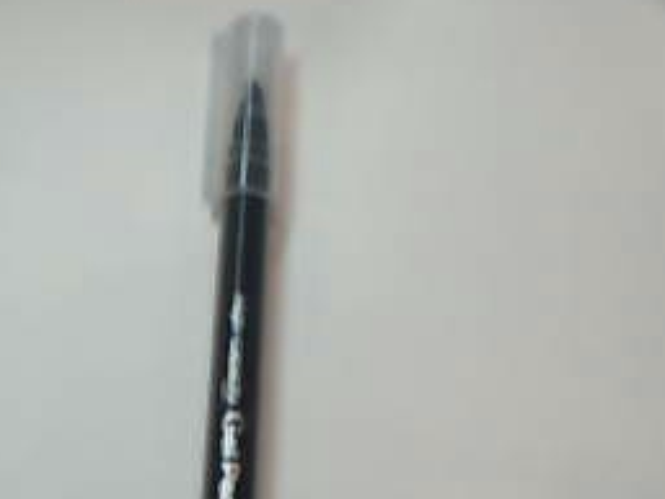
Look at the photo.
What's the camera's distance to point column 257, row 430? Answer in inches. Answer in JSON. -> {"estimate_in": 6.9}
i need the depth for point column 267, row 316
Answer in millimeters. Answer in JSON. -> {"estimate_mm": 186}
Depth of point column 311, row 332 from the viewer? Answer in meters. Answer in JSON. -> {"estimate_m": 0.185}
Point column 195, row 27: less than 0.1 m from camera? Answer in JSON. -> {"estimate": false}
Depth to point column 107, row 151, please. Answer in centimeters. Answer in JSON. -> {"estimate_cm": 20.1}
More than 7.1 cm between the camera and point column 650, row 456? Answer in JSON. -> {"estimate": true}
